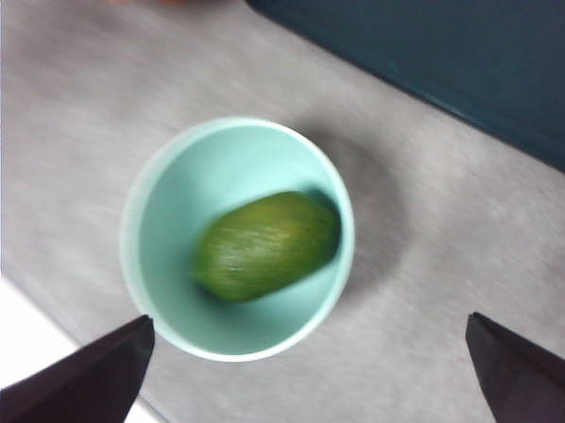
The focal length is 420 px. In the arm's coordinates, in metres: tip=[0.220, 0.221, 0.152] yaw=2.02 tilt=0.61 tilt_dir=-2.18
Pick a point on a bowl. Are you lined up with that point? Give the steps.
Bowl: at (228, 162)
Going straight down, the gripper lands at: (382, 311)
Gap right in the picture ≈ -0.079 m
Gap up in the picture ≈ 0.082 m
Picture right, in the arm's axes = (cos(yaw), sin(yaw)) = (cos(2.02), sin(2.02)) = (-0.434, 0.901)
Picture up, in the arm's axes = (-sin(yaw), cos(yaw)) = (-0.901, -0.434)
Move = gap right × picture right + gap up × picture up = -0.079 × (-0.434, 0.901) + 0.082 × (-0.901, -0.434) = (-0.040, -0.107) m
Target = tip + move = (0.220, 0.221) + (-0.040, -0.107) = (0.180, 0.114) m
Distance to move = √((-0.040)² + (-0.107)²) = 0.114 m
Lined up (within 0.02 m)? 0.114 ≥ 0.02, so no
